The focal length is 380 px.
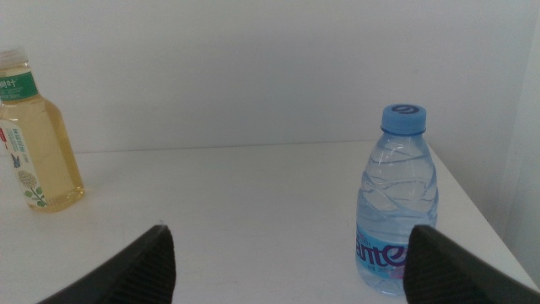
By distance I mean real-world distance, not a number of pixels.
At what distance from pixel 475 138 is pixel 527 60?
139 mm

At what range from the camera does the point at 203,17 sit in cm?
56.3

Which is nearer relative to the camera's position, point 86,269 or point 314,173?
point 86,269

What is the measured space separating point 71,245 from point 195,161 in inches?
8.67

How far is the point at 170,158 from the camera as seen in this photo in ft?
1.966

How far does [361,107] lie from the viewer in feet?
2.024

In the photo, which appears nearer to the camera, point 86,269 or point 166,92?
point 86,269

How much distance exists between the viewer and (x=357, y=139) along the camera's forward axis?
64.3 cm

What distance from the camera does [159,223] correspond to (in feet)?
1.471

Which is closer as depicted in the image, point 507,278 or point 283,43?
point 507,278

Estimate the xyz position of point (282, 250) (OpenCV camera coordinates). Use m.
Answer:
(0.013, 0.103, 0.398)

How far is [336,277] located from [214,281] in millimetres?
115

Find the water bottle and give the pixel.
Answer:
(396,203)

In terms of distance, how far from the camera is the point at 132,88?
24.25 inches

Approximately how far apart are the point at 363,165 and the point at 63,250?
1.301 ft

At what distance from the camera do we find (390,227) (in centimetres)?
29.9

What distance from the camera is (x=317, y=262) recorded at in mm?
381

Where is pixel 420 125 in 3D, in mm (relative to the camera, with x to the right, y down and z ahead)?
(106, -18, 271)
